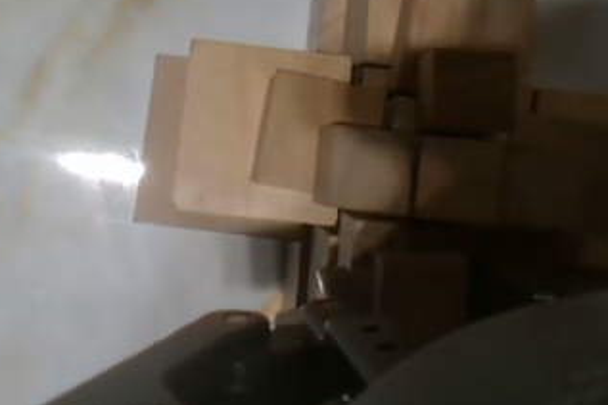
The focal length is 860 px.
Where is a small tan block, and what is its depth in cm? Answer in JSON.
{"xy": [363, 179], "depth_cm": 20.1}
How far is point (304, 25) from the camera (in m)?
0.362
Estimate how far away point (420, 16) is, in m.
0.228
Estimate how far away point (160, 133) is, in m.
0.294
